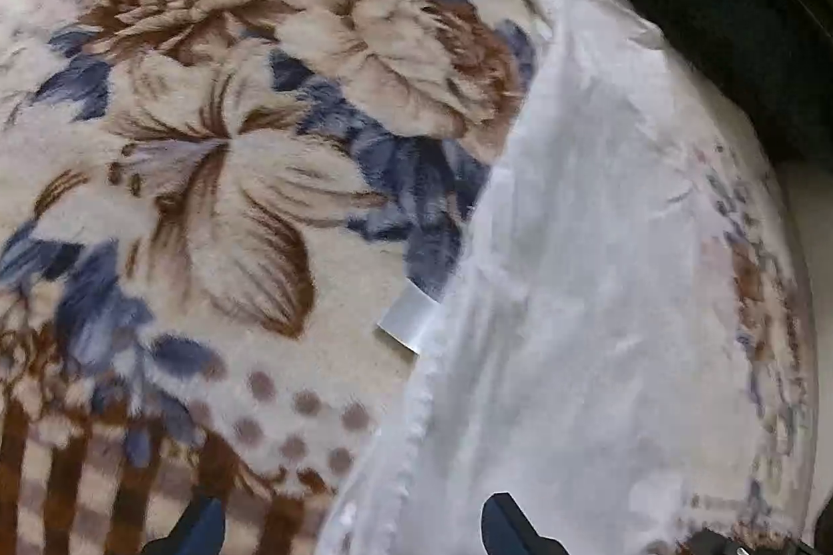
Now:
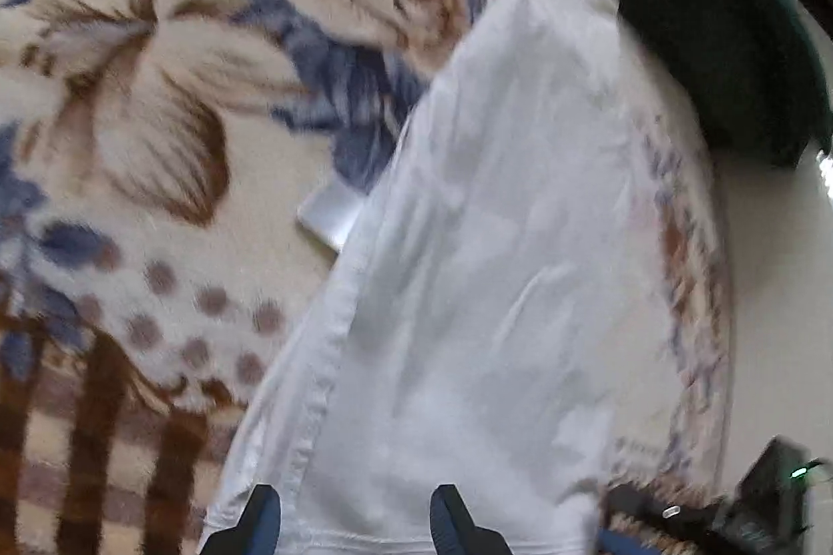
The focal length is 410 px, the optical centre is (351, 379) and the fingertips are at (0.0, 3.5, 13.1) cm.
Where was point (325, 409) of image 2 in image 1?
[405, 496]
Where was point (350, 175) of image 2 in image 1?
[422, 281]
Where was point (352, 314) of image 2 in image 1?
[427, 414]
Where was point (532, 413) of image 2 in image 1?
[604, 485]
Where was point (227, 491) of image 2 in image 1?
out of view
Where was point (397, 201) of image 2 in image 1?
[465, 304]
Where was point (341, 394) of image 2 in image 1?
[419, 483]
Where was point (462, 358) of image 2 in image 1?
[534, 440]
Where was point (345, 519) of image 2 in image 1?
out of view
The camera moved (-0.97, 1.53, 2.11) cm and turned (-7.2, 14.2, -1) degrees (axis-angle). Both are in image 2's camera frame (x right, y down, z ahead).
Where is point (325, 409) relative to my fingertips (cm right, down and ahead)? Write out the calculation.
In image 1: (405, 496)
Lens distortion: too large to triangulate
Estimated depth ~ 14.2 cm
Right of the camera = (x - centre x) * depth / focal length = (325 - 351) * 14.2 / 410 = -0.9 cm
Down from the camera = (y - centre y) * depth / focal length = (409 - 379) * 14.2 / 410 = 1.0 cm
From the fingertips = (right, down, depth) - fingertips = (-0.9, 1.0, 14.2) - (0.0, 3.5, 13.1) = (-0.9, -2.5, 1.1) cm
Between the fingers? no
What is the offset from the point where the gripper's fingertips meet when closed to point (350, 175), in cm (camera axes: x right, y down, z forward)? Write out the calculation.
In image 1: (422, 281)
Lens distortion: too large to triangulate
Estimated depth ~ 14.6 cm
Right of the camera ~ -0.1 cm
Down from the camera ~ -8.0 cm
From the fingertips = (right, down, depth) - fingertips = (-0.1, -8.0, 14.6) - (0.0, 3.5, 13.1) = (-0.1, -11.5, 1.5) cm
Between the fingers? no
